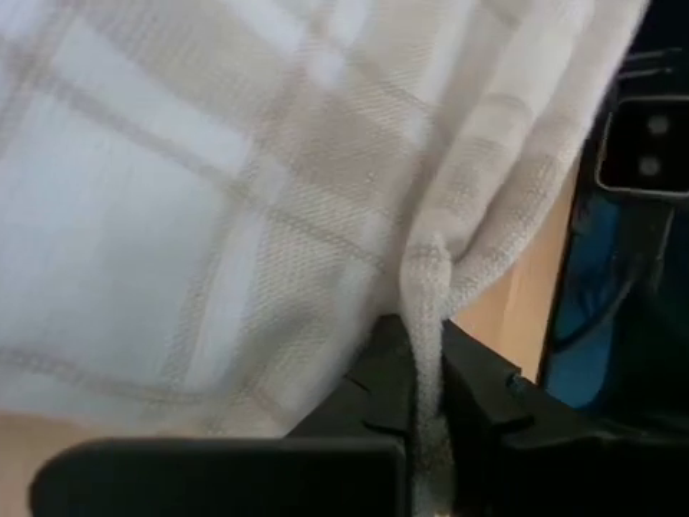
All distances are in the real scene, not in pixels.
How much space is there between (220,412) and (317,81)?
78 millimetres

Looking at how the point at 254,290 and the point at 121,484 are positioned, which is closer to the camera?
the point at 121,484

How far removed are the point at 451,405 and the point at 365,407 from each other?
19 mm

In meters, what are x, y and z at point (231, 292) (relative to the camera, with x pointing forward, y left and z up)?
(0.099, 0.024, -0.007)

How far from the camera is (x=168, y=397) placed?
97mm

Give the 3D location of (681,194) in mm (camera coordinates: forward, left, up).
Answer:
(188, -143, 27)

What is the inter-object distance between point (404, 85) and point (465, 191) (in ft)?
0.104

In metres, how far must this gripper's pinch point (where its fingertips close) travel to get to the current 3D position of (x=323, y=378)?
0.023

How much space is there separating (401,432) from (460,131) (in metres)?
0.095

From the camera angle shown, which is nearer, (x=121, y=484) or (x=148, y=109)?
(x=121, y=484)

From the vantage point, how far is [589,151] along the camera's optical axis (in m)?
0.217

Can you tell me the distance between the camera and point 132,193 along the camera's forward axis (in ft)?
0.284

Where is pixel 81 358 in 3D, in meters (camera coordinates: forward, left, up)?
(0.086, 0.048, -0.018)

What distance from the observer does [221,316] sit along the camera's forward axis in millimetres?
99

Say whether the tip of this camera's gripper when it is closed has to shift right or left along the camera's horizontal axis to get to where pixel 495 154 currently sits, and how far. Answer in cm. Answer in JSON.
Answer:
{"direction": "right", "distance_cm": 2.4}

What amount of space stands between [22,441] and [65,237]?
38mm

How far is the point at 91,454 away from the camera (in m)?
0.036

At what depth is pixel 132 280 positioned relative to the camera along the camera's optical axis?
3.52 inches

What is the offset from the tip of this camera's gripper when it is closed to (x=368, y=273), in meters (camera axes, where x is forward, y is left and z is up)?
(0.005, 0.010, 0.017)

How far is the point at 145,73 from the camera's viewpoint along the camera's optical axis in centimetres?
8.5

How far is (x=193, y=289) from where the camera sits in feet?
0.314

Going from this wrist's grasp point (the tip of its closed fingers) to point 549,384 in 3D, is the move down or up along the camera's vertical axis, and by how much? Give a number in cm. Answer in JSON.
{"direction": "down", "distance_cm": 4.5}

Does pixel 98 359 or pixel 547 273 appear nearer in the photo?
pixel 98 359

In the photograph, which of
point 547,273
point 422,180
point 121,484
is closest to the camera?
point 121,484

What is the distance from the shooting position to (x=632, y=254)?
8.25 inches

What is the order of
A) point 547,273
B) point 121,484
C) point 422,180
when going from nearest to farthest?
point 121,484 → point 422,180 → point 547,273

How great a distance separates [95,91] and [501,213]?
0.307 feet
